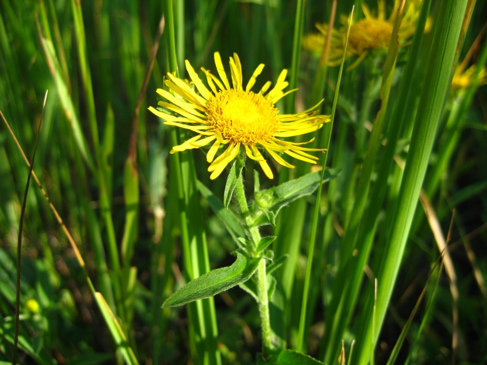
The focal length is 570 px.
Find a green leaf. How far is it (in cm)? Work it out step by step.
Position in the image: (214, 281)
Endpoints: (162, 306), (260, 259)
Size in pixels = √((260 − 162)² + (306 − 259)²) = 109 px
Actual size ≈ 2.2 cm
Distance from the camera = focal length × actual size / size in pixels = 570 × 2.2 / 109 = 11.5 cm
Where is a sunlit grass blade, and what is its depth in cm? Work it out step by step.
Position in the image: (317, 206)
Endpoints: (298, 350), (351, 9)
Size in pixels = √((351 − 298)² + (350 − 9)²) = 345 px
Actual size ≈ 7.6 cm
Distance from the camera = focal length × actual size / size in pixels = 570 × 7.6 / 345 = 12.6 cm
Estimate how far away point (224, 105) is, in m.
0.13
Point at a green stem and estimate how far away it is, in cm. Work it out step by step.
Position in the image: (261, 268)
Endpoints: (240, 173), (268, 354)
Size in pixels = √((268 − 240)² + (354 − 173)²) = 183 px
Actual size ≈ 4.2 cm
Distance from the camera = focal length × actual size / size in pixels = 570 × 4.2 / 183 = 13.1 cm
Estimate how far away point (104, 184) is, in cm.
16.0
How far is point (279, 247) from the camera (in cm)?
15.2
